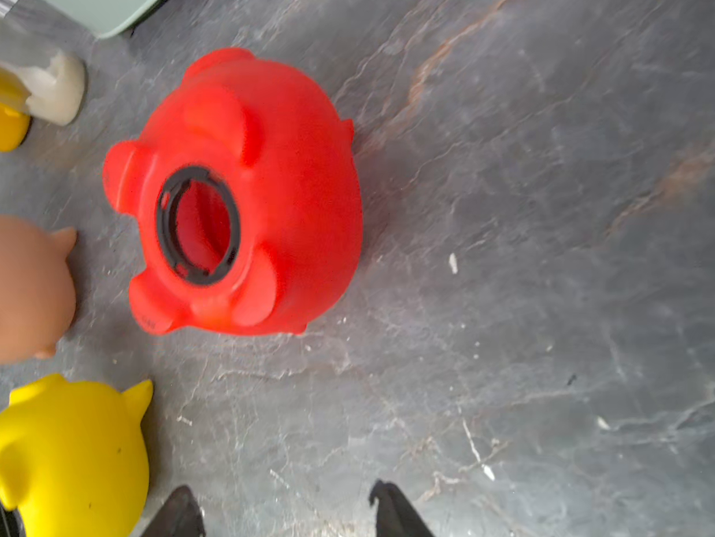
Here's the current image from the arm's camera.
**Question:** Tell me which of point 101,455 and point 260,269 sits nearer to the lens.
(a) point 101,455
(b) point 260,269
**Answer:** b

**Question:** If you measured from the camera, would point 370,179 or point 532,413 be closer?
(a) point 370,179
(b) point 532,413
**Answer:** b

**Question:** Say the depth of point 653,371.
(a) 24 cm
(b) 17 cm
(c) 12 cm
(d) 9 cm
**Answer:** b

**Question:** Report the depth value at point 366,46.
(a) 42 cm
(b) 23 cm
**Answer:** b

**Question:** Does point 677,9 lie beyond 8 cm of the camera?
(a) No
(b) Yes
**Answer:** b

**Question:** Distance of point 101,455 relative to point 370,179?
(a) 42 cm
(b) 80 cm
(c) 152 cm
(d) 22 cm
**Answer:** d

